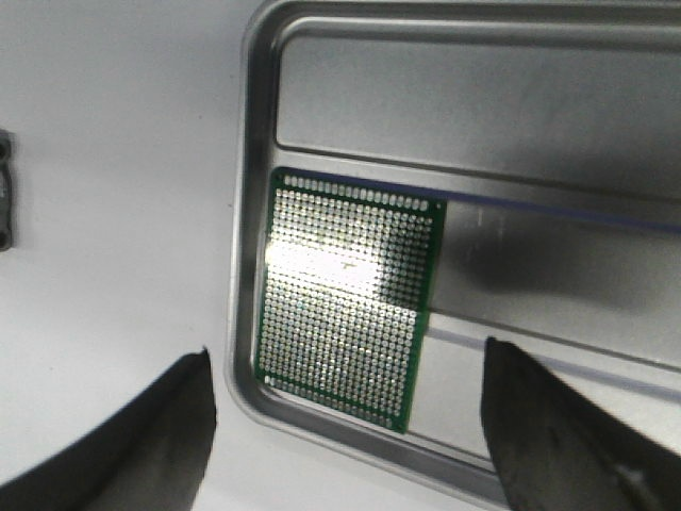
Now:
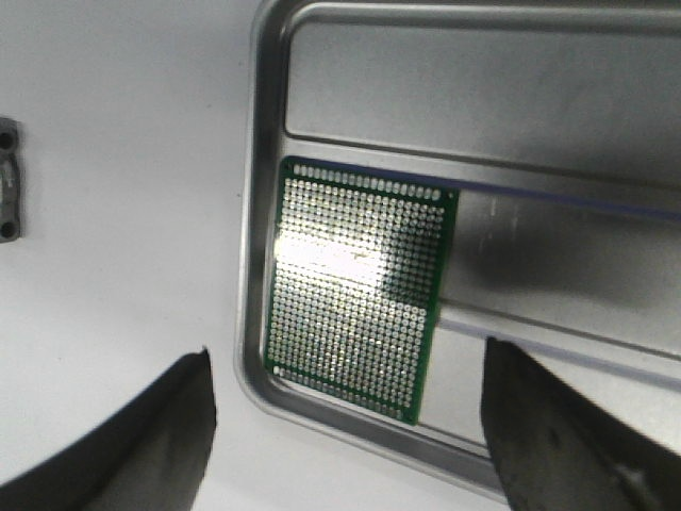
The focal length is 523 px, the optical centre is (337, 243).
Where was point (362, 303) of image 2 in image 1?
[352, 313]
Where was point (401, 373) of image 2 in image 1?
[391, 381]
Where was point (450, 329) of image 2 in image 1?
[439, 338]
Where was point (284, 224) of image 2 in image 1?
[275, 234]
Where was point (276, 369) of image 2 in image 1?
[267, 379]
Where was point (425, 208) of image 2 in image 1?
[413, 218]
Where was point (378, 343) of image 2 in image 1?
[367, 352]
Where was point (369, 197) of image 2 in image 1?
[359, 207]
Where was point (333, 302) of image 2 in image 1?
[323, 312]
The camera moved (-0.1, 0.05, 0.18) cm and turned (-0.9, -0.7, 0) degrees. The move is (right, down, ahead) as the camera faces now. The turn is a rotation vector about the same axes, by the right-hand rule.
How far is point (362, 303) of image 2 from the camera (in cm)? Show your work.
In image 1: (352, 313)
Lens distortion: small
Without the rotation = (352, 313) rotated by (0.9, 0.7, 0) degrees = (358, 305)
Parallax in x = 358 - 362 = -4 px, too small to triangulate
Estimated depth: about 17.5 cm
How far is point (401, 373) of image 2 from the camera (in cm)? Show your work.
In image 1: (391, 381)
Lens distortion: small
Without the rotation = (391, 381) rotated by (0.9, 0.7, 0) degrees = (397, 372)
Parallax in x = 397 - 401 = -4 px, too small to triangulate
Estimated depth: about 17.4 cm
